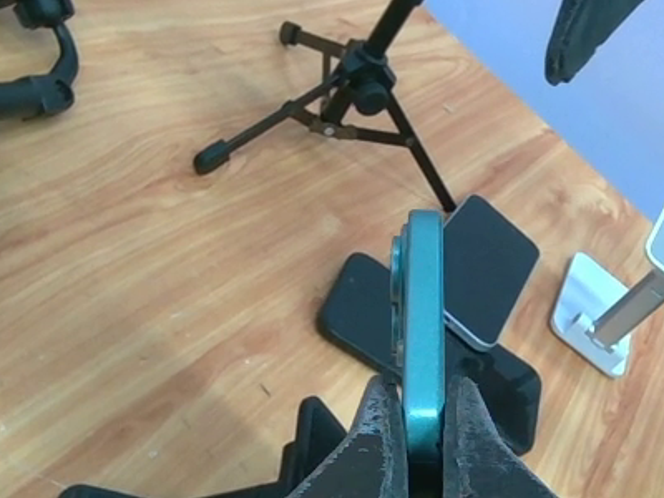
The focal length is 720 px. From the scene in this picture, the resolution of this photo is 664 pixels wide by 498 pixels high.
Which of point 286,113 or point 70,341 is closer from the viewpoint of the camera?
point 70,341

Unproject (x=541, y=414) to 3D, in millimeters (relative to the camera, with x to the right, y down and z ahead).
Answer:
(131, 103, 432)

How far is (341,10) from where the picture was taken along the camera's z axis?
65.3 centimetres

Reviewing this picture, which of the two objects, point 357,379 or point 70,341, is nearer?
point 70,341

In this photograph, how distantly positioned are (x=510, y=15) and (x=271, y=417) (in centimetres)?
58.3

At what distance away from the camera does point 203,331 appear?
0.36m

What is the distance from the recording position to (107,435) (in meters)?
0.30

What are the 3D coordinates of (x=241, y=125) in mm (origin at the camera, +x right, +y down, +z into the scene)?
(-56, -78, 481)

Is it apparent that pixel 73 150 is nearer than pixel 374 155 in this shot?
Yes

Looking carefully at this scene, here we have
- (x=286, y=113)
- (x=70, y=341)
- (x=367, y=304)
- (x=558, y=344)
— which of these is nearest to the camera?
(x=70, y=341)

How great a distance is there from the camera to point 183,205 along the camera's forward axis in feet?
1.35

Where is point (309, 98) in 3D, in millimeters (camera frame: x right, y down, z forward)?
(-12, -90, 451)

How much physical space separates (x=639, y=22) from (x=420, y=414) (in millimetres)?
699

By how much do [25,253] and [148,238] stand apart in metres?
0.06

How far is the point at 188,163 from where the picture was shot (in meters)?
0.43

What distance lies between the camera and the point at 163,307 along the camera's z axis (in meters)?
0.36

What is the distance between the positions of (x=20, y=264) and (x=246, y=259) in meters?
0.11

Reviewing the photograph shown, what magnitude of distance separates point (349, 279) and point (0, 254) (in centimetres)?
17.4

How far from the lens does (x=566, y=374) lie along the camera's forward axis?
469mm

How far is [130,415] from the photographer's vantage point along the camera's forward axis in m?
0.32

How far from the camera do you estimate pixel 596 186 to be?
679mm

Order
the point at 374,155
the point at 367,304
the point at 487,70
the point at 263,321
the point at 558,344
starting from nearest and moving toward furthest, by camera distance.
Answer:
1. the point at 263,321
2. the point at 367,304
3. the point at 558,344
4. the point at 374,155
5. the point at 487,70

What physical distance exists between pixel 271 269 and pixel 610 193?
41.9cm
